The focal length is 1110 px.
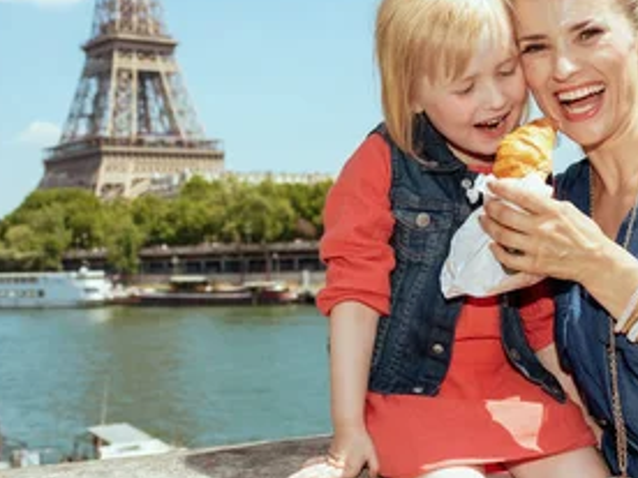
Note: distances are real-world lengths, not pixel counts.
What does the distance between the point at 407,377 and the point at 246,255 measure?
71781 millimetres

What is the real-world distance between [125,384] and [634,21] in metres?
29.9

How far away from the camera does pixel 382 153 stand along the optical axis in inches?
71.8

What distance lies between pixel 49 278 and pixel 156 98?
21625mm

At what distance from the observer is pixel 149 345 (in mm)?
39623

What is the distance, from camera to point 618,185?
5.37 feet

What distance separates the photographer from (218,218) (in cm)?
7318

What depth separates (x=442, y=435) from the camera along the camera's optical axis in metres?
1.61

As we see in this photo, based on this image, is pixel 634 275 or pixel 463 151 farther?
pixel 463 151

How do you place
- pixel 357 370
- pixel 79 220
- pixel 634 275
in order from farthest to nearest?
pixel 79 220 → pixel 357 370 → pixel 634 275

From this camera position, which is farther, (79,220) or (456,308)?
(79,220)

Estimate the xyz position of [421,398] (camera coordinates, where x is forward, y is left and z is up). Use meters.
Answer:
(1.73, -0.16, -0.25)

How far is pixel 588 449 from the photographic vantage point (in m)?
1.63

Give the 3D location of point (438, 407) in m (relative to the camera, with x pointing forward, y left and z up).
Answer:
(1.70, -0.18, -0.26)

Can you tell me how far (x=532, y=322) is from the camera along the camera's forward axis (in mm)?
1782

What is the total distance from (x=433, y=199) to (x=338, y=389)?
0.34 meters

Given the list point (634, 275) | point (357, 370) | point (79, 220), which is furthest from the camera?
point (79, 220)

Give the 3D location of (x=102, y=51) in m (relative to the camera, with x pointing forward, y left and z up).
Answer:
(79.17, 15.06, 13.12)

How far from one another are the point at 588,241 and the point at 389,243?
0.46 metres

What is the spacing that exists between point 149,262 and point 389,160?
3043 inches

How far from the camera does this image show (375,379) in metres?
1.76

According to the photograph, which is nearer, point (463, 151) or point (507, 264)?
point (507, 264)

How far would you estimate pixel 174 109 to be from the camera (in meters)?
80.6
